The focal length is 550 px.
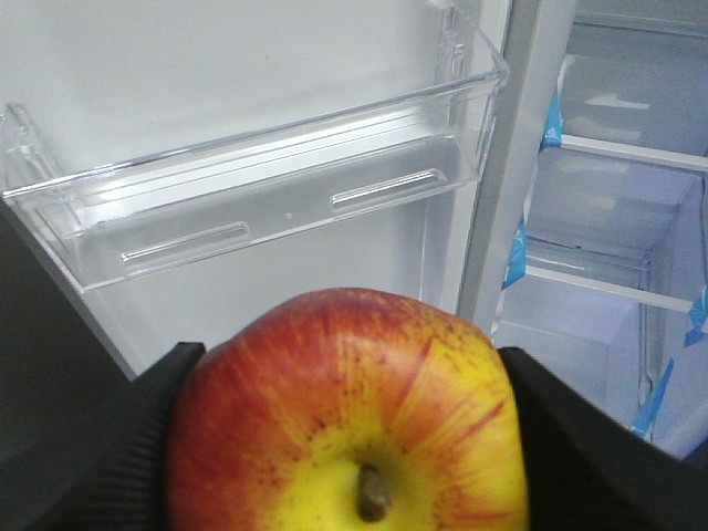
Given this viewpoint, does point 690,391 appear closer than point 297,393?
No

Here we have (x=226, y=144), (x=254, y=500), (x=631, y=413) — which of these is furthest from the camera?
(x=631, y=413)

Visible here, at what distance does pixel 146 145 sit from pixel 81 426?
12.15 inches

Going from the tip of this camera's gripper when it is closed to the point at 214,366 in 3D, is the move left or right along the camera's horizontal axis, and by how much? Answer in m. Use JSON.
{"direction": "left", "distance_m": 0.025}

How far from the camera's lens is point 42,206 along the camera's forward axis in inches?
12.93

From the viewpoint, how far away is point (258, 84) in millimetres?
362

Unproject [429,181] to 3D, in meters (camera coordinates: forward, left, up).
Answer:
(0.372, -0.052, 0.044)

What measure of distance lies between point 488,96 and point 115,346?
33.2 centimetres

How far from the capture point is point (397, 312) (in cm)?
10.1

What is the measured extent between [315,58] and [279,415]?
0.316 meters

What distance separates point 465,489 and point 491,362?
36mm

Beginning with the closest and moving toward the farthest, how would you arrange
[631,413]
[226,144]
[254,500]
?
1. [254,500]
2. [226,144]
3. [631,413]

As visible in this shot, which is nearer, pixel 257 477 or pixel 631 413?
pixel 257 477

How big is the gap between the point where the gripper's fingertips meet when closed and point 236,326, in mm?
444

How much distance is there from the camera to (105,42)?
315 millimetres

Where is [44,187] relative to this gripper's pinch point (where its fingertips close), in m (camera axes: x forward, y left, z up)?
(0.174, 0.164, 0.061)

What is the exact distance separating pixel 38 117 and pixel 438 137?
25.7 cm

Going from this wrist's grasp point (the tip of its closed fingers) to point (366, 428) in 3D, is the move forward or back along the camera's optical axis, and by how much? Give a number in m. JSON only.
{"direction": "back", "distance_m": 0.030}

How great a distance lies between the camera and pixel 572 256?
1245 mm

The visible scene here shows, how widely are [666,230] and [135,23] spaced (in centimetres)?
114.3

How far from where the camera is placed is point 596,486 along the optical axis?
0.241 ft

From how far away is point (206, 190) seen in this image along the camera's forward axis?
14.46 inches

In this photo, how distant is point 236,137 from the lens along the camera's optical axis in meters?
0.353

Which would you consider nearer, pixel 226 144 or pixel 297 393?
pixel 297 393

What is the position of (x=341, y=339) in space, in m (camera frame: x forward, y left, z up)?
(0.094, 0.002, -0.016)

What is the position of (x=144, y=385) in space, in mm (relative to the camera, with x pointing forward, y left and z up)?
(97, 37, -25)

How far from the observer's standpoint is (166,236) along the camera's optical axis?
0.344m
